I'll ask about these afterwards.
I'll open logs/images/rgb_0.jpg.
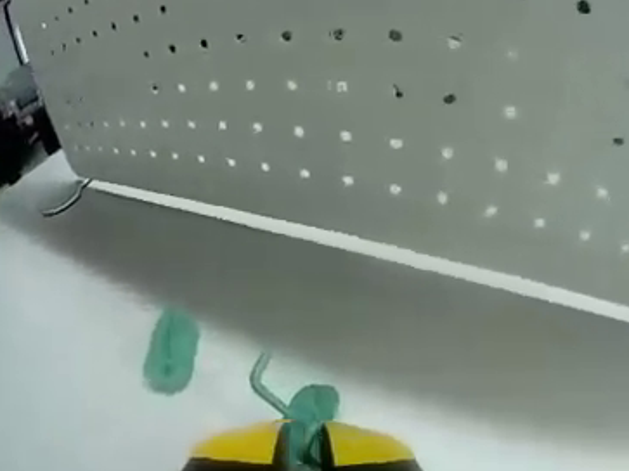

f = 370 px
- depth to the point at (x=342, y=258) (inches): 8.7
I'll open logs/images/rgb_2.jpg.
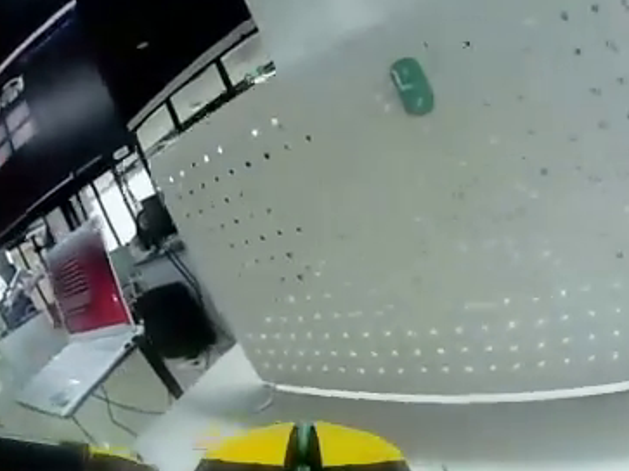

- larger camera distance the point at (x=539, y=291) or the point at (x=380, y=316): point at (x=380, y=316)
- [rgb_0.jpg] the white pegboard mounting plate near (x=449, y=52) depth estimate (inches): 5.1
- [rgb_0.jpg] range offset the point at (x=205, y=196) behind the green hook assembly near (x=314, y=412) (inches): 4.5
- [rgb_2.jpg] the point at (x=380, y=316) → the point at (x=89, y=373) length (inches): 22.7
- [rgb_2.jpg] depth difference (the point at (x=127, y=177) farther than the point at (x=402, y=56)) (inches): 199.2
